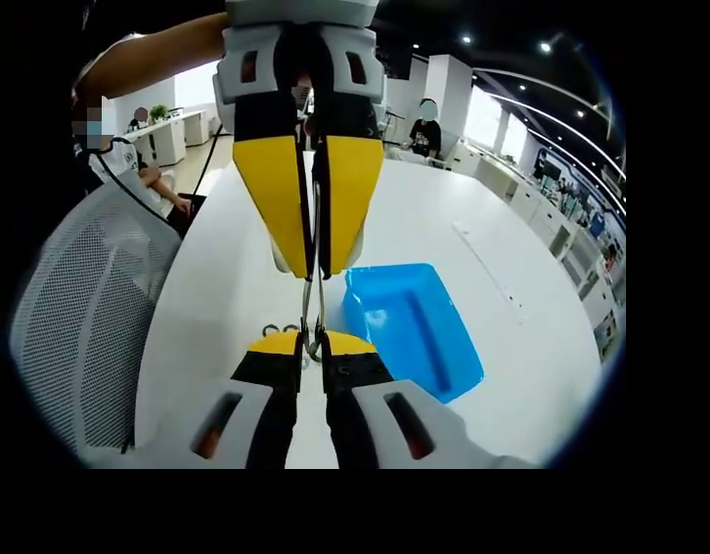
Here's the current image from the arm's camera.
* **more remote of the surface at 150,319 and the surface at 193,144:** the surface at 193,144
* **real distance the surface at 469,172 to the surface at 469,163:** 14.1 cm
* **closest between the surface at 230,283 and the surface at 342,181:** the surface at 342,181
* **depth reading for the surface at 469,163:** 232.6 cm
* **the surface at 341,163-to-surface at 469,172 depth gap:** 231.0 cm
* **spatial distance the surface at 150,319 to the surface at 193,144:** 423.0 cm
